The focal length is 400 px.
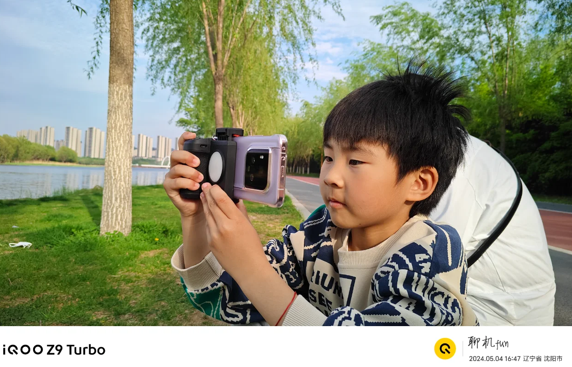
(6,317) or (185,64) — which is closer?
(6,317)

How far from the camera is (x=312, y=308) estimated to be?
0.83 metres

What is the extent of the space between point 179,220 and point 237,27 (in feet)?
11.5

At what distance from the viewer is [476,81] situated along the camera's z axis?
14099 millimetres

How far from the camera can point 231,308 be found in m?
1.13

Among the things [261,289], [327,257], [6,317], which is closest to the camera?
[261,289]

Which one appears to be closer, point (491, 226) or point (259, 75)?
point (491, 226)

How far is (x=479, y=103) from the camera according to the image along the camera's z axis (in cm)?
1525

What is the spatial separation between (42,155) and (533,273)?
33.6 feet

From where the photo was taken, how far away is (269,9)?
6.47m

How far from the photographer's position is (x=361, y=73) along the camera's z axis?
17.9 metres

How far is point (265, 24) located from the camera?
22.3 feet

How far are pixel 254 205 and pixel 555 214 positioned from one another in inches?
268

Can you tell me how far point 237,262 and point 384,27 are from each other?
15349 mm

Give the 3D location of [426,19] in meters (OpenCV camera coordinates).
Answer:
(4.79, -5.60, 13.84)

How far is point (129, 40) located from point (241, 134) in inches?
154

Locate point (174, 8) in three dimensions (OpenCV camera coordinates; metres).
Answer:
(-1.86, -2.92, 6.74)

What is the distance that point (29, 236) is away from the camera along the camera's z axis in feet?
14.1

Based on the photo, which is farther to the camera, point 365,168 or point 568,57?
point 568,57

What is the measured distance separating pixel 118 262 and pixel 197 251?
2.93m

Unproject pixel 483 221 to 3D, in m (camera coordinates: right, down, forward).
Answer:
(0.58, 0.11, 1.19)

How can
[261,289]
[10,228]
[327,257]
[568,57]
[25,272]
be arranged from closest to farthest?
[261,289]
[327,257]
[25,272]
[10,228]
[568,57]

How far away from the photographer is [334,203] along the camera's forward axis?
3.05 feet
